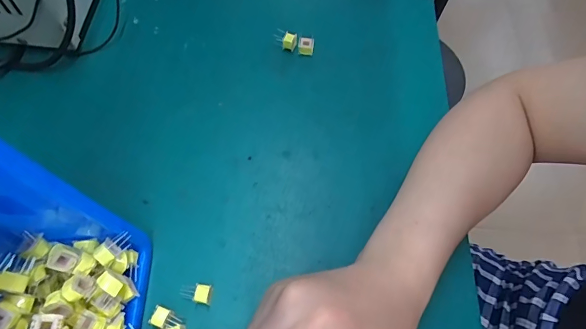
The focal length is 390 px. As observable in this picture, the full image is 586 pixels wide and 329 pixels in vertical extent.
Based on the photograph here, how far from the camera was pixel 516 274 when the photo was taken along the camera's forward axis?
0.485 meters

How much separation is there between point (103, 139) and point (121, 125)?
0.85 inches

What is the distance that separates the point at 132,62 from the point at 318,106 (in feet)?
0.668

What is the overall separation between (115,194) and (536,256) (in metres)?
1.225

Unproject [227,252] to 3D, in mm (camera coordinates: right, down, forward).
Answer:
(-54, 73, 321)

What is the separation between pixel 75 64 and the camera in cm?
40.2

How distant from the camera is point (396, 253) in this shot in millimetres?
247

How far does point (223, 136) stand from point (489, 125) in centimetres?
23.5

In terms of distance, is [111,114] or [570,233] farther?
[570,233]

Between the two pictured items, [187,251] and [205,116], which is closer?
[187,251]

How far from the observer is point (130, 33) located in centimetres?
42.8

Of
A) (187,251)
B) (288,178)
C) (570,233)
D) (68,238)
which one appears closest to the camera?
(68,238)

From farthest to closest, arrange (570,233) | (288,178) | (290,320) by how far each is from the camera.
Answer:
1. (570,233)
2. (288,178)
3. (290,320)

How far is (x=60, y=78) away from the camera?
390 millimetres

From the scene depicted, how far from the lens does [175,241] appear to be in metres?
0.322

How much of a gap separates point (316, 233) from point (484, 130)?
16.2cm

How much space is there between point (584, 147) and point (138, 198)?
36.1cm

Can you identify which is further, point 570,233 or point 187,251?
point 570,233

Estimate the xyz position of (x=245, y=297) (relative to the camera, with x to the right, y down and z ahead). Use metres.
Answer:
(-0.038, 0.104, 0.305)

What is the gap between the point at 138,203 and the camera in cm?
33.7

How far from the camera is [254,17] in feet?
1.410

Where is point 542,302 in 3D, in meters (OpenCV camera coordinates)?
(0.268, 0.149, 0.417)

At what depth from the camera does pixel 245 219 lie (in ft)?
1.098
